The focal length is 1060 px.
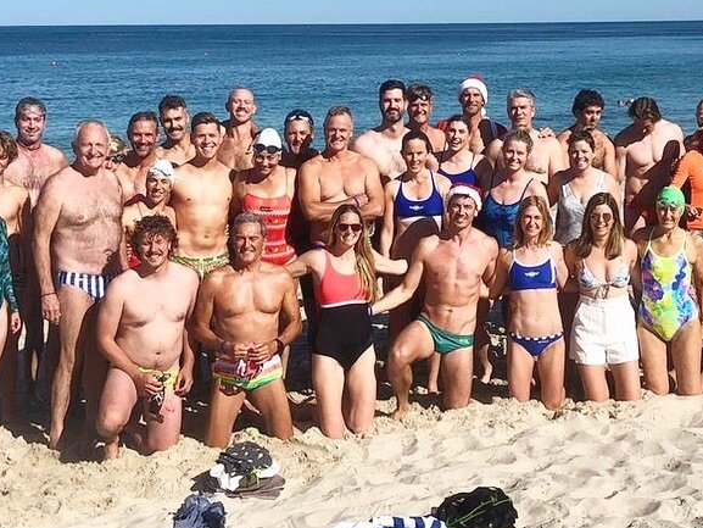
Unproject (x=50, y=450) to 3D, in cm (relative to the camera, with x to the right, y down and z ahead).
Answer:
(-172, 107, 659)

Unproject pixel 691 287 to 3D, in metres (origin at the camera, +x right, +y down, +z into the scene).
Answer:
(2.15, 0.15, 6.55)

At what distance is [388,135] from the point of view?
8.56 meters

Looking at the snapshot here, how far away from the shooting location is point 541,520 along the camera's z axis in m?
5.01

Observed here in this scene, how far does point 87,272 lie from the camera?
6.67 m

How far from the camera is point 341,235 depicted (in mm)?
6389

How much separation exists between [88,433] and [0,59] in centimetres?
6902

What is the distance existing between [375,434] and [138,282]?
1.63 metres

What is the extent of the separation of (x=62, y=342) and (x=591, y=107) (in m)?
3.94

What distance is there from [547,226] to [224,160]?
106 inches

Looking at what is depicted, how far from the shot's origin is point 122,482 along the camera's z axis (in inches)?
240

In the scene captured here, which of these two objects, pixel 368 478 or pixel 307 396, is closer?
pixel 368 478

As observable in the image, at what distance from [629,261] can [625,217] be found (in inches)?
62.8

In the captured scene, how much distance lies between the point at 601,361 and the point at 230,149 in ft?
11.1

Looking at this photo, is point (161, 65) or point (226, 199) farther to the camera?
point (161, 65)

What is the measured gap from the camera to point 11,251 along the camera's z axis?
7.13m

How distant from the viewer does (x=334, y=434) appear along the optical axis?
21.0 ft

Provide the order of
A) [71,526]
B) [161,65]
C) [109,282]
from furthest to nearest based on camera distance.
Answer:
[161,65] → [109,282] → [71,526]

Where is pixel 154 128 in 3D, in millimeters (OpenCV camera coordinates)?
(-1251, -882, 7050)

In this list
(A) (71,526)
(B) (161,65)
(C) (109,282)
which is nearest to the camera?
(A) (71,526)

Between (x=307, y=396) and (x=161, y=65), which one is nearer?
(x=307, y=396)

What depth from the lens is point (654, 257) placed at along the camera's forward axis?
653cm

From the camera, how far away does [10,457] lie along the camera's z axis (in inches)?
257
